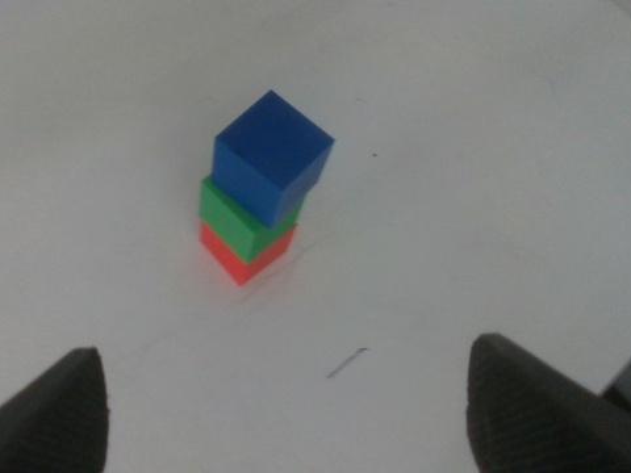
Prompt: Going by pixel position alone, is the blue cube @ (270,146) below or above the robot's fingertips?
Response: above

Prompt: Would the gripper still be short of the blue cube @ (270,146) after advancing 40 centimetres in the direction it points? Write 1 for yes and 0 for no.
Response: 0

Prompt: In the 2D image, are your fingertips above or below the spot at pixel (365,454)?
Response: above

